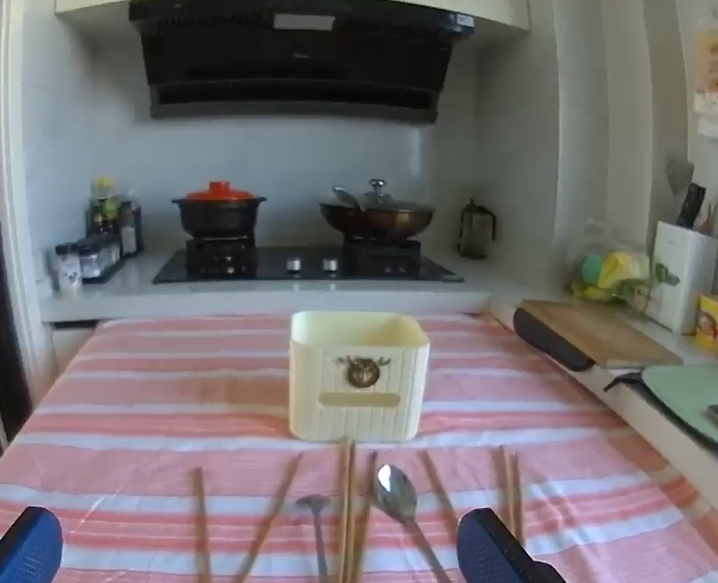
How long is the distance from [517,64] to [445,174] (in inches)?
19.05

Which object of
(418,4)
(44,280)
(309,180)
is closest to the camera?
(44,280)

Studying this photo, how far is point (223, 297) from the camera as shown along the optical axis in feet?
3.120

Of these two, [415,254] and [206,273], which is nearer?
[206,273]

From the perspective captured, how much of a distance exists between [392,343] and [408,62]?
1030 millimetres

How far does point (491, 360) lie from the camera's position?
2.746 feet

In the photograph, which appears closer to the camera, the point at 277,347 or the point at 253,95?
the point at 277,347

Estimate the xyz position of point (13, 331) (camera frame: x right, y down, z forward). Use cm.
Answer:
(-71.3, 5.8, 79.0)

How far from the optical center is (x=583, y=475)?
0.506 meters

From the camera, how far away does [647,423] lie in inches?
22.61

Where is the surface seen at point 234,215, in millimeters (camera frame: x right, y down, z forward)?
(-309, -200, 1166)

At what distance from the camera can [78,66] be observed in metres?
1.086

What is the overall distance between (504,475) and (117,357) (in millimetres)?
633

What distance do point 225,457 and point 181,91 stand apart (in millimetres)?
1152

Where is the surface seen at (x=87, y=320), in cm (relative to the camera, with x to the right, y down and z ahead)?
(-58.9, 4.7, 90.9)

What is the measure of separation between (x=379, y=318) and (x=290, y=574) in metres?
0.373

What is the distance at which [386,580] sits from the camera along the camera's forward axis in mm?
341

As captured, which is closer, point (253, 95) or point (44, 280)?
point (44, 280)

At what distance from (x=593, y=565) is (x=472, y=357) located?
0.495 metres

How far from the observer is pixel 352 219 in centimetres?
120.0

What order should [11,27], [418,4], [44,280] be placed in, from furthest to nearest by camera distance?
[418,4]
[44,280]
[11,27]

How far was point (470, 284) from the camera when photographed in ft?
3.811

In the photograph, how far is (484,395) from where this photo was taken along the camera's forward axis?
69.6cm
